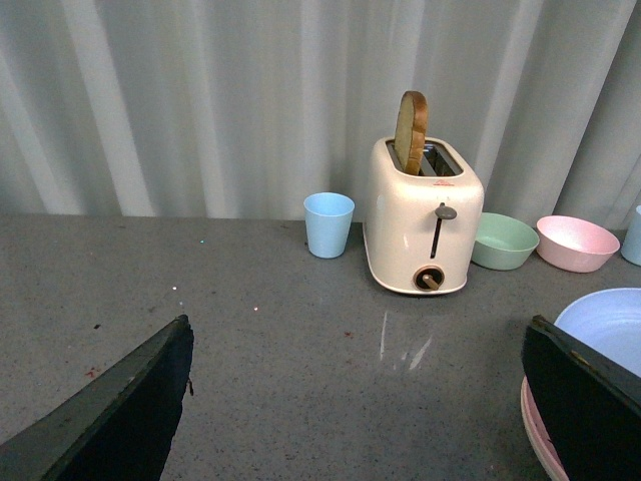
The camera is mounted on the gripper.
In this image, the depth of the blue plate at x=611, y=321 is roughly 16 in.
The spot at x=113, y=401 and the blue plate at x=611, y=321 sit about 19 in from each other.
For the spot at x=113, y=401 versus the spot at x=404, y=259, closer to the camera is the spot at x=113, y=401.
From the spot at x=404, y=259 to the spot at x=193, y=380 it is 11 in.
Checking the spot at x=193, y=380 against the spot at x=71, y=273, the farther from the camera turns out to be the spot at x=71, y=273.
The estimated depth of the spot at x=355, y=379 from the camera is 17 in.
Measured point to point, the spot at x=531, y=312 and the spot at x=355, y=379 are 11 in apart.
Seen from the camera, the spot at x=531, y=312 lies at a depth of 21 in.
